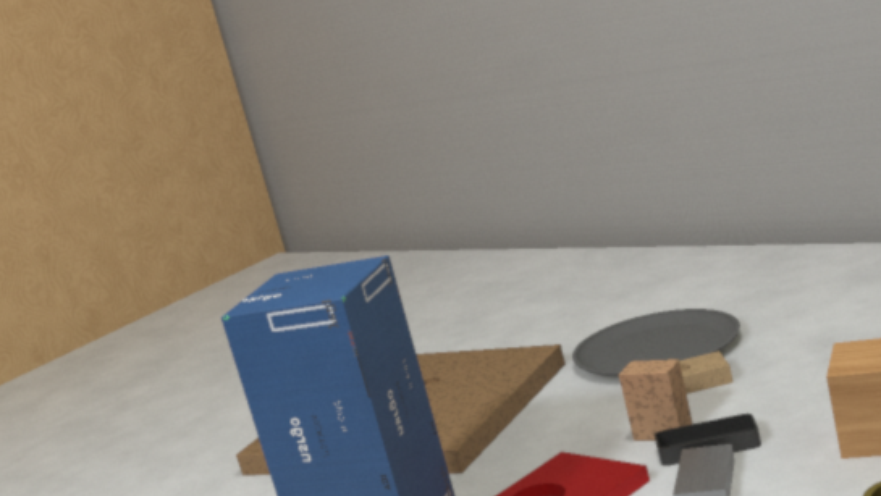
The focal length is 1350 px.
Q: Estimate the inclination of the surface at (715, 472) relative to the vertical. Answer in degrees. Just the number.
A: 90
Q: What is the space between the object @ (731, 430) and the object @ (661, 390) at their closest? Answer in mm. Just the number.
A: 4
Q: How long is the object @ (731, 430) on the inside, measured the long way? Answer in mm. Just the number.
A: 66
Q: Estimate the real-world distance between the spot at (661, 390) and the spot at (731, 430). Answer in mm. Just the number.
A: 56
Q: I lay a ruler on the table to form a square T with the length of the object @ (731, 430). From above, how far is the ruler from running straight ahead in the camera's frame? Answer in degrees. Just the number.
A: 2
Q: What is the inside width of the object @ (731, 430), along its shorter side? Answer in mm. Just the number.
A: 30
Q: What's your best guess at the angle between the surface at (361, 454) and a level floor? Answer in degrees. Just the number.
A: 90
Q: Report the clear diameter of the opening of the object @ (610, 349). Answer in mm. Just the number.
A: 135
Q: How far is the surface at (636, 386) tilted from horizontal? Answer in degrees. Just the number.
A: 90
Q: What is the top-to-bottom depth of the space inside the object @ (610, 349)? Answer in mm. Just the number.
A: 9
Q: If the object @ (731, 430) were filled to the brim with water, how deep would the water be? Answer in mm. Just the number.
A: 12
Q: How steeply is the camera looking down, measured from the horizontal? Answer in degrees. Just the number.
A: 14
